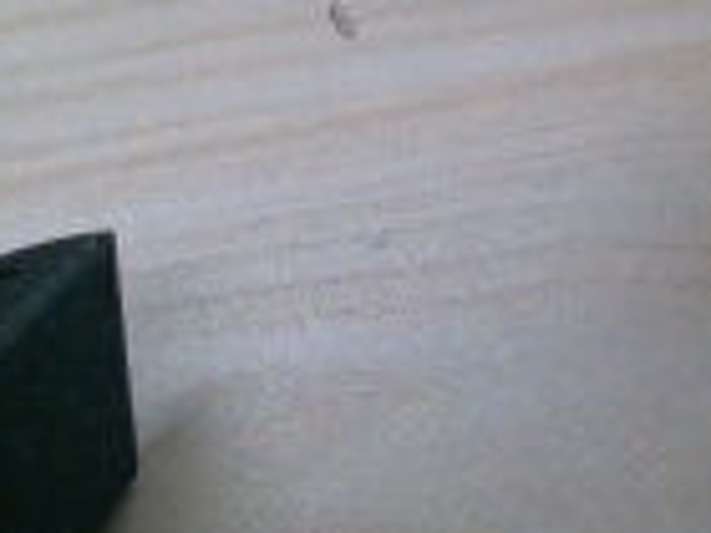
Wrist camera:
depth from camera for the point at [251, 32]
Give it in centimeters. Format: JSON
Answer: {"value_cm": 12.8}
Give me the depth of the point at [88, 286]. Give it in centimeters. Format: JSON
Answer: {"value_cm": 8.8}
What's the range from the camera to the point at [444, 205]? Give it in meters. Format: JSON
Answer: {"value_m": 0.115}
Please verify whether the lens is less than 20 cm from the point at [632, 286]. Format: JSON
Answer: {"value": true}
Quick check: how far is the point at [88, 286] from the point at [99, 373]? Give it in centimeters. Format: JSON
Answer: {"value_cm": 0.7}
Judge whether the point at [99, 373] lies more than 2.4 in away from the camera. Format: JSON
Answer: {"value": true}
